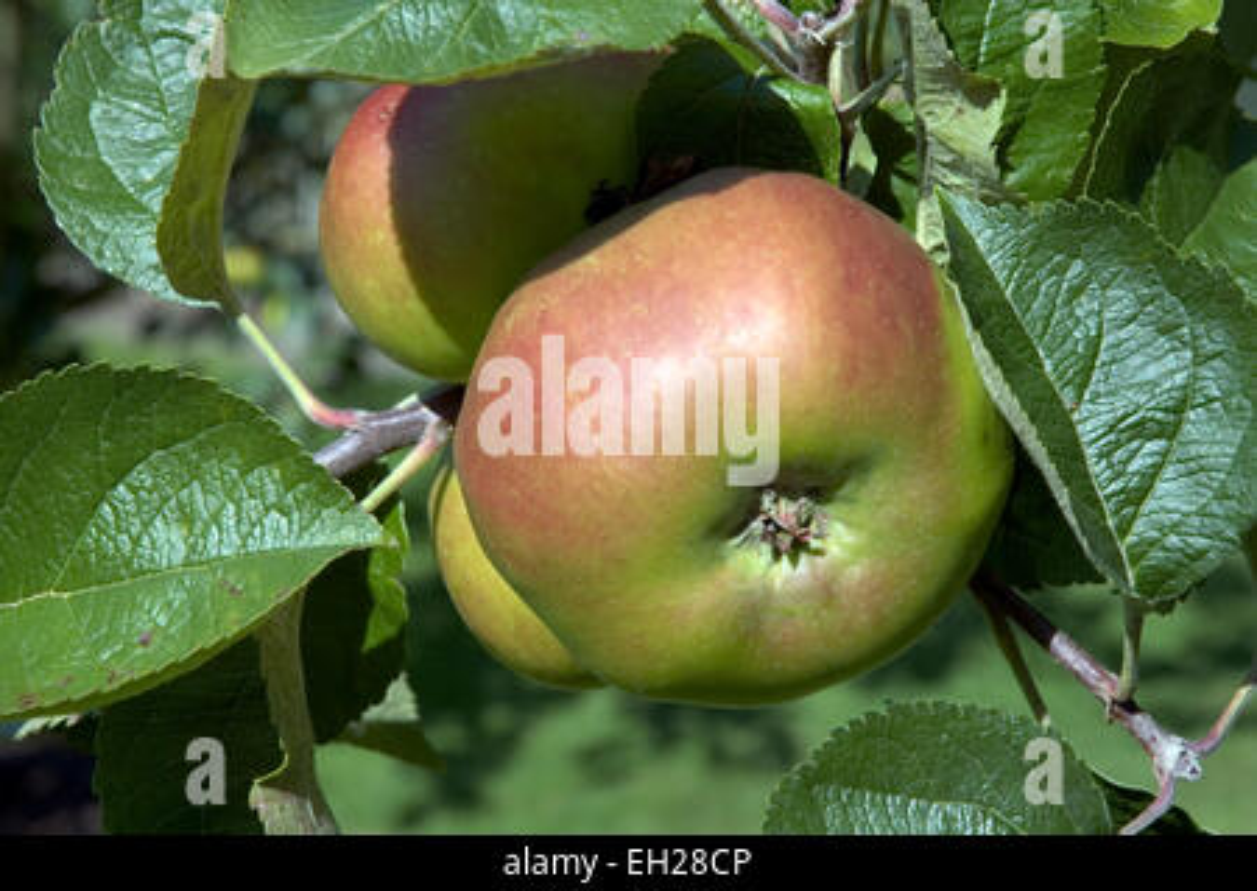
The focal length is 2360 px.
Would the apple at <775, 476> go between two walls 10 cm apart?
yes

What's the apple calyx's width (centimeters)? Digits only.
1.2

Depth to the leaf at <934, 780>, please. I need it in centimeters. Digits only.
36.7

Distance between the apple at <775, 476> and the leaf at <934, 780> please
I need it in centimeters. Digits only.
5.5

